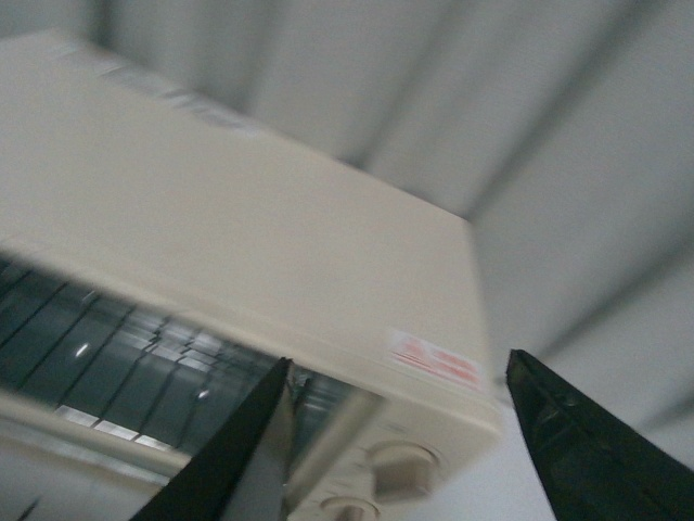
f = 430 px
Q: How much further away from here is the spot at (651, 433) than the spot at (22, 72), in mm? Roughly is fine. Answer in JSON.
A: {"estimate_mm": 229}
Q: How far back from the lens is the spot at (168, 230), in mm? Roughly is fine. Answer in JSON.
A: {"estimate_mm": 217}
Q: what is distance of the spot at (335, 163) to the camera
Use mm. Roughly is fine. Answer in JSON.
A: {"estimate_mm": 343}
